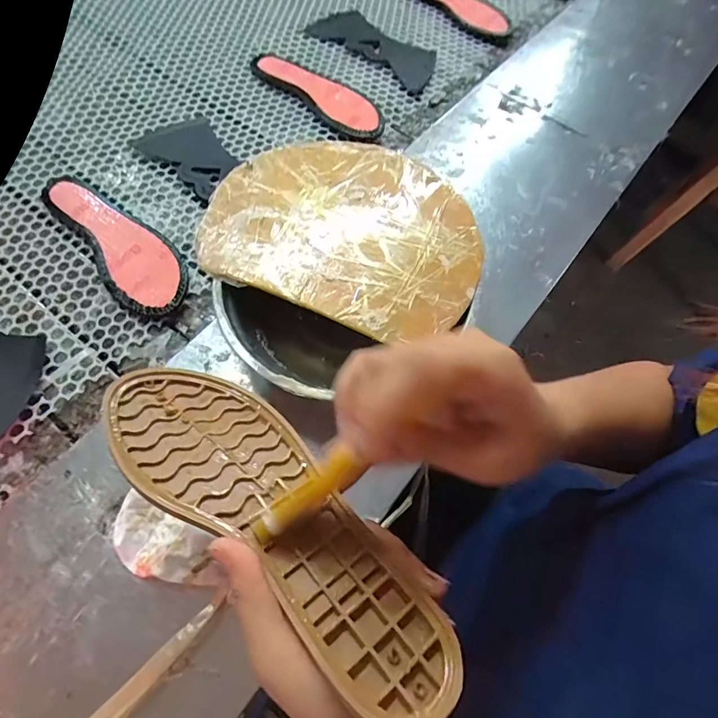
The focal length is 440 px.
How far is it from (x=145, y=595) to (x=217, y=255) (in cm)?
26.7

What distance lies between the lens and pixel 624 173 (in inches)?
21.68

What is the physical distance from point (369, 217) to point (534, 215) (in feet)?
0.711

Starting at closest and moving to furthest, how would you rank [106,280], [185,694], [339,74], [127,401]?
[127,401]
[185,694]
[106,280]
[339,74]

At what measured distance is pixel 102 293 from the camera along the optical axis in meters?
0.454

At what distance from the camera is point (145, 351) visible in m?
0.432

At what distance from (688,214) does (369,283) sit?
1369 millimetres

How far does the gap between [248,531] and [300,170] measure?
1.070 feet

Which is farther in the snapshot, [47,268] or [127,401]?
[47,268]

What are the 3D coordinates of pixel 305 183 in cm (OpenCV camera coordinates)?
(-5.0, -16.3, 40.8)

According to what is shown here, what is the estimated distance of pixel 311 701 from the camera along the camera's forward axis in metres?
0.189

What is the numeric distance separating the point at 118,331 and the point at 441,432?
374 mm

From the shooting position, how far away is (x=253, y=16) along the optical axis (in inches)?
26.23

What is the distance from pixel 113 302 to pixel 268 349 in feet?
0.612

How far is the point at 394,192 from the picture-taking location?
0.411 metres

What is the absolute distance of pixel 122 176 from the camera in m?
0.523

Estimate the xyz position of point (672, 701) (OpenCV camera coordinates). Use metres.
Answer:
(0.127, 0.139, 0.179)

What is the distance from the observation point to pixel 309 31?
64.2cm

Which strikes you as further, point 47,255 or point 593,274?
point 593,274

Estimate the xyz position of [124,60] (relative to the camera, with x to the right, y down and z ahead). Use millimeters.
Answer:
(-322, -411, 605)

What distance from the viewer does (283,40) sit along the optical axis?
0.645 m

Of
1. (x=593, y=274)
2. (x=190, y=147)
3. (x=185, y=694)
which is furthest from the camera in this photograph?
(x=593, y=274)

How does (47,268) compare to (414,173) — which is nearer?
(414,173)
